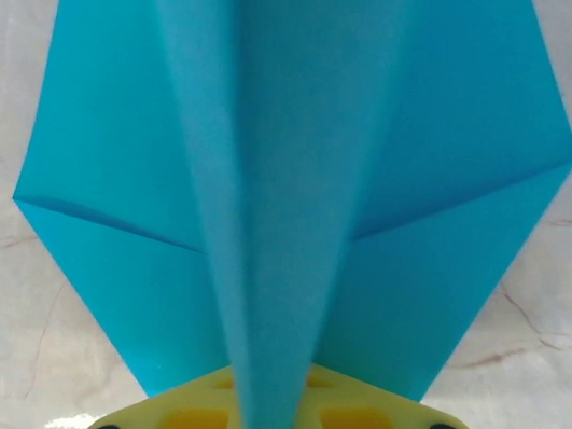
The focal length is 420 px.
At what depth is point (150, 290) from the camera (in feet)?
0.28

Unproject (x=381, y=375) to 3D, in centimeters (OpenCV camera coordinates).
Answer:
(1.9, 3.3, 8.6)

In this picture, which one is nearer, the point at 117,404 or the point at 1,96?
the point at 1,96

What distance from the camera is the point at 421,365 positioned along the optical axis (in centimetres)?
8.7

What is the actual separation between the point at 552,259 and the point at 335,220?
0.04 metres

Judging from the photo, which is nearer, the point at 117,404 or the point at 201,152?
the point at 201,152

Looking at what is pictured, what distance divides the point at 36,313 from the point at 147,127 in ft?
0.17

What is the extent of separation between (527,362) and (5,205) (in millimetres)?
113

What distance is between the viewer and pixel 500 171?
0.236 feet

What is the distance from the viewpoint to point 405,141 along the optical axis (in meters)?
0.07

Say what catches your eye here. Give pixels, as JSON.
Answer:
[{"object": "paper plane", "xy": [294, 176]}]

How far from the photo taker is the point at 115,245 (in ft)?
0.27

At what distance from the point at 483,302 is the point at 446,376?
2.0 centimetres

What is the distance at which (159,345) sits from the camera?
0.298ft

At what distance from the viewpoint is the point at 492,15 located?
6.5 centimetres

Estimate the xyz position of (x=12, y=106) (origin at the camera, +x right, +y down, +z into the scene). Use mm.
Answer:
(-51, -20, 76)

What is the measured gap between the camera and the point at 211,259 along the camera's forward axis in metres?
0.08
